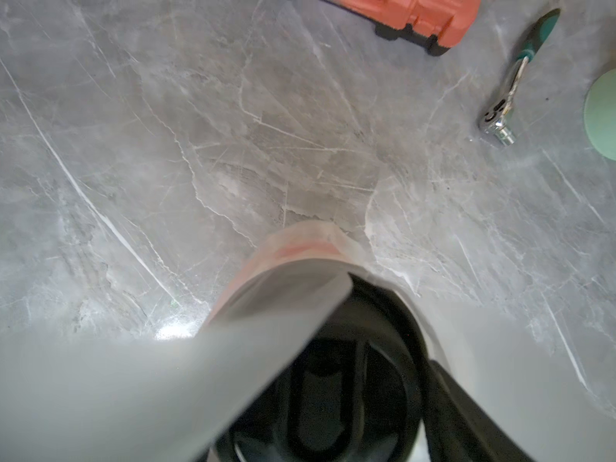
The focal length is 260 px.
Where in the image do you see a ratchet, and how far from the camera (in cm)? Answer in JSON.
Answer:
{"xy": [505, 111], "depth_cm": 28.0}

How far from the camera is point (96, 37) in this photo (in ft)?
0.916

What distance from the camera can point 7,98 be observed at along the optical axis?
0.276 metres

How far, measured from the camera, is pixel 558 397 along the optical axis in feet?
1.033

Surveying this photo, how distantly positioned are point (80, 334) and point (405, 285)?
364 millimetres

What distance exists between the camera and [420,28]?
26.1 cm

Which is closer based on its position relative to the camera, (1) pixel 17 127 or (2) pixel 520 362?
(1) pixel 17 127

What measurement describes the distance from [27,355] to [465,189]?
1.695 feet

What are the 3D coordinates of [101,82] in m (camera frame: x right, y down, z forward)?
(-0.220, -0.148, 0.281)

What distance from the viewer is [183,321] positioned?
29.1 cm

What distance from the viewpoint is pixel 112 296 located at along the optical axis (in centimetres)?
28.7

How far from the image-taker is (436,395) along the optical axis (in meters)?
0.078

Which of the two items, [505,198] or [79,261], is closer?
[79,261]

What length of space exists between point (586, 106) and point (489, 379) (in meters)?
0.331

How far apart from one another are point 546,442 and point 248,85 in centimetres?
53.7

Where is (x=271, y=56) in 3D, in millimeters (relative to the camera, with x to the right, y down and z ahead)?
(-41, -181, 289)

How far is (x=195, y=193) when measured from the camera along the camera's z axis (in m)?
0.288

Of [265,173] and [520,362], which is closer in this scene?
[265,173]
